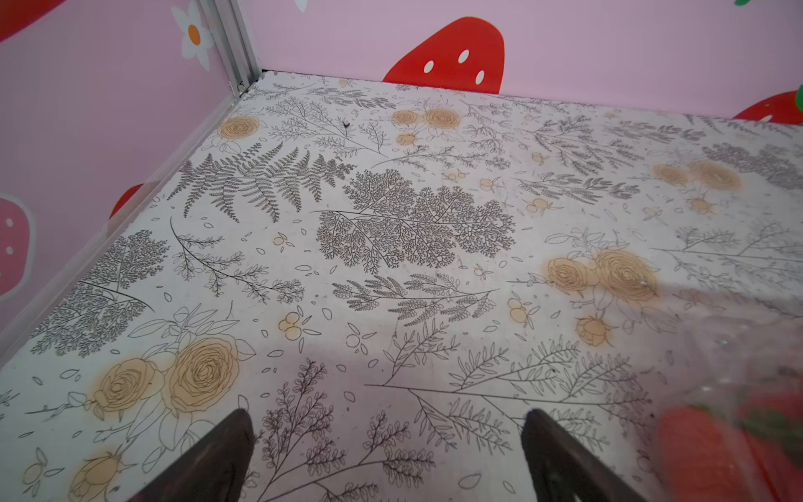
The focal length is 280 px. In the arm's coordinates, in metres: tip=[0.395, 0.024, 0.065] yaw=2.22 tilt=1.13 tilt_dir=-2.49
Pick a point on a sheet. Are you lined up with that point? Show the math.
Sheet: pixel (405, 264)
Spot straight below the gripper: (392, 447)
Offset right in the image ≈ 0.010 m
Offset up in the image ≈ 0.111 m
Image right, in the arm's axes = (cos(yaw), sin(yaw)) = (cos(2.22), sin(2.22)) = (-0.605, 0.797)
Image up, in the arm's axes = (-sin(yaw), cos(yaw)) = (-0.797, -0.605)
Move = offset right × image right + offset up × image up = 0.010 × (-0.605, 0.797) + 0.111 × (-0.797, -0.605) = (-0.095, -0.059) m
Goal = tip + move = (0.395, 0.024) + (-0.095, -0.059) = (0.300, -0.035) m
Length of the move = √((-0.095)² + (-0.059)²) = 0.112 m
Lined up (within 0.02 m)? 0.112 ≥ 0.02, so no
